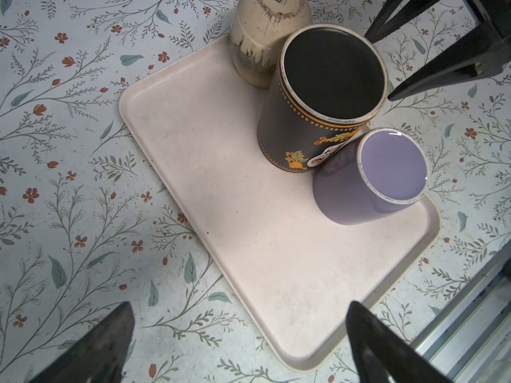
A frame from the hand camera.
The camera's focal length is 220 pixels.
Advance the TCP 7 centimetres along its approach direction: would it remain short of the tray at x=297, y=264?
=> yes
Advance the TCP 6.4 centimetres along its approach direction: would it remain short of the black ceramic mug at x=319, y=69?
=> yes
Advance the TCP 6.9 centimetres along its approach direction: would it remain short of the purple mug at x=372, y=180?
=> yes
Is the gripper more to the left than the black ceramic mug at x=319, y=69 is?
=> yes
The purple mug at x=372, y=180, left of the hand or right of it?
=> right
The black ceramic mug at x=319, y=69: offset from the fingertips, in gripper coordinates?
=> right: 7.3 centimetres, then up: 9.2 centimetres, then forward: 15.7 centimetres
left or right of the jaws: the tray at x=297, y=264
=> right
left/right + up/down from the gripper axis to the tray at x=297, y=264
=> right: 7.1 centimetres, then down: 10.2 centimetres
